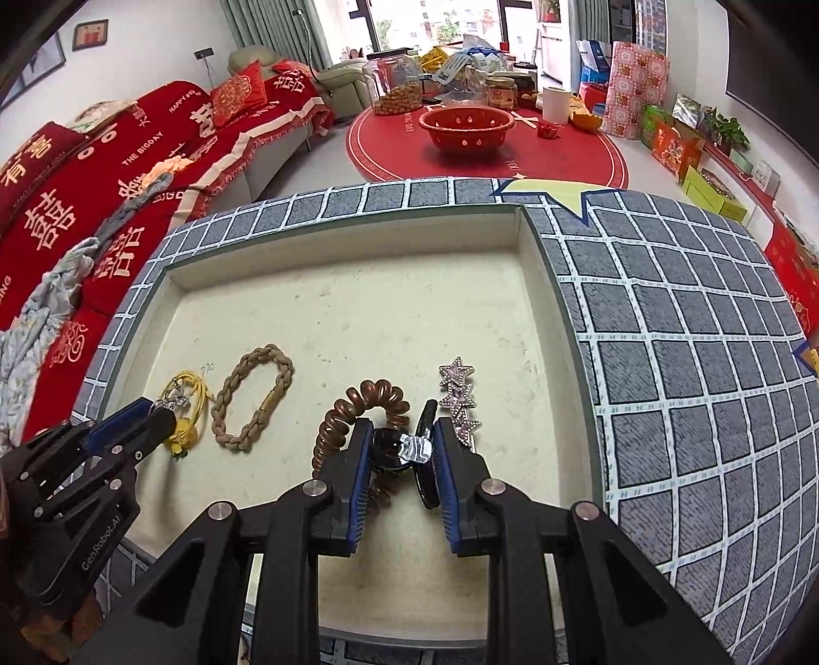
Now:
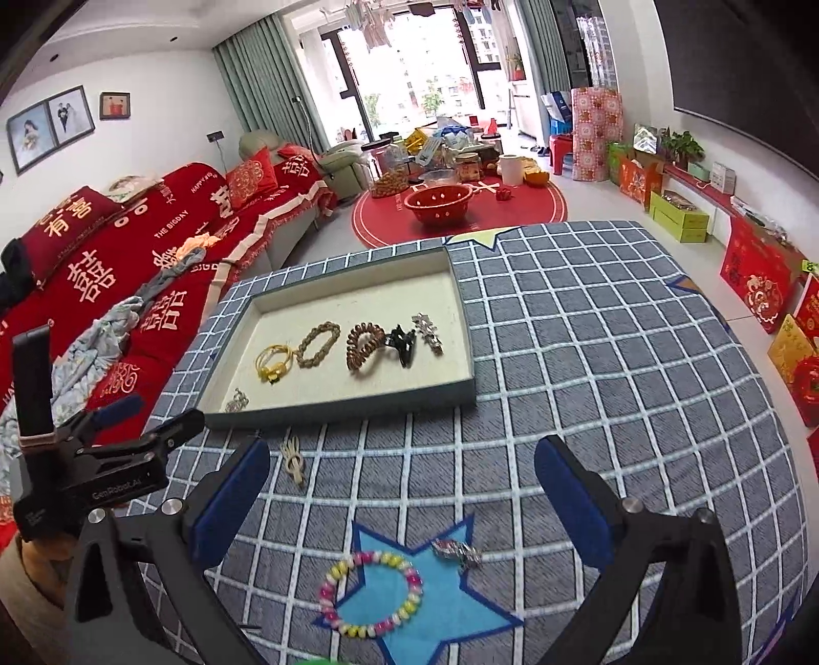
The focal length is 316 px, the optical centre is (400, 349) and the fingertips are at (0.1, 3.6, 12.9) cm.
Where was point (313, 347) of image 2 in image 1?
[242, 400]
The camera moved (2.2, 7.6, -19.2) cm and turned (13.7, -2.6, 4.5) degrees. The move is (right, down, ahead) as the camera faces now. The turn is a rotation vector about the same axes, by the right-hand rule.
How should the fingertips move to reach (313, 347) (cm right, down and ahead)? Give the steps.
Same point in image 1: (242, 400)
Lens distortion: large, but it mostly cancels out here
Corrected for the turn = (242, 400) rotated by (-13.7, 2.6, -4.5) degrees = (256, 493)
Parallax in y = 493 - 347 = 146 px
Pixels from centre = 493 - 349 = 144 px
Depth = (focal length * move down - pixels from centre * move ahead) / parallax = (316 * 7.6 - 144 * (-19.2)) / 146 = (2401.6 - (-2764.8)) / 146 = 5166.4 / 146 = 35.4 cm
Right of the camera: about -10.1 cm
Down from the camera: about -0.3 cm
Offset = (right, down, depth) - fingertips = (-10.1, -0.3, 35.4) - (0.1, 3.6, 12.9) = (-10.2, -3.9, 22.5) cm
Would closing now pinch that exact spot? no
